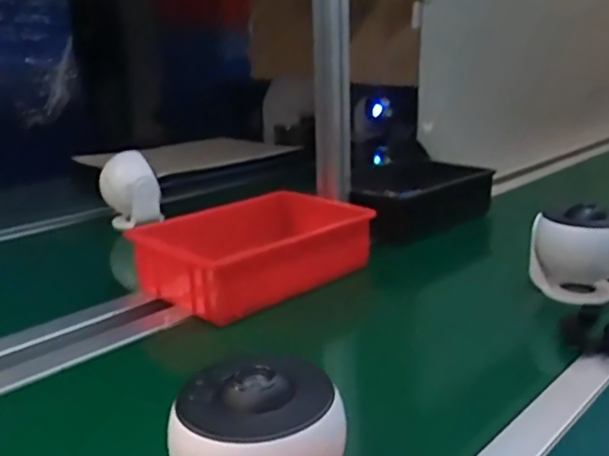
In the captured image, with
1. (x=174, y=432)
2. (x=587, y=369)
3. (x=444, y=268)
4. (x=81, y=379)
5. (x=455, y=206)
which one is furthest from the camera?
(x=444, y=268)

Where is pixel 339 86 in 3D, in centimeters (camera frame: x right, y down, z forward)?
(5.7, -22.7, 101.4)

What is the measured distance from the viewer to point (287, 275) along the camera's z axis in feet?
2.633

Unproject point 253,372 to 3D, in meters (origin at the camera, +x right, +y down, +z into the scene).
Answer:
(-0.034, 0.097, 0.427)

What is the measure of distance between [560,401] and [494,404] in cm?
59.9

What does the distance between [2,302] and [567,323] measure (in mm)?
1048

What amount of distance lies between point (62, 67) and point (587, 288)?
2.524 m

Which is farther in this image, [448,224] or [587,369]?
[448,224]

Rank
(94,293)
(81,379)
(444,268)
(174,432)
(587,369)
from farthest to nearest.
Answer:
(94,293)
(444,268)
(81,379)
(587,369)
(174,432)

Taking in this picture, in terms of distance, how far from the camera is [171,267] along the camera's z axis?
812 millimetres

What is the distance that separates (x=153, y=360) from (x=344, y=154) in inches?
17.64

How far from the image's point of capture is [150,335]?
75.8 centimetres

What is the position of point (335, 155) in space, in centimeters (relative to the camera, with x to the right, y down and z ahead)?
(5.0, -11.9, 103.8)

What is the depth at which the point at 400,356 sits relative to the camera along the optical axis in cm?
107.0

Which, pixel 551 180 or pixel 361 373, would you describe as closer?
pixel 361 373

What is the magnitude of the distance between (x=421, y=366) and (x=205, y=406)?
728 millimetres

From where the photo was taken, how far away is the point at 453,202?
1.004 metres

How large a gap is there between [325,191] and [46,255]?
563 millimetres

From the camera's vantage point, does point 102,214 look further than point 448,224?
Yes

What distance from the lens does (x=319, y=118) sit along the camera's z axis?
1.047 meters

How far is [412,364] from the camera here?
107.8 cm

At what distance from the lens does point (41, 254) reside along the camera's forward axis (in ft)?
4.036

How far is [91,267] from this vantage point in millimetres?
1238
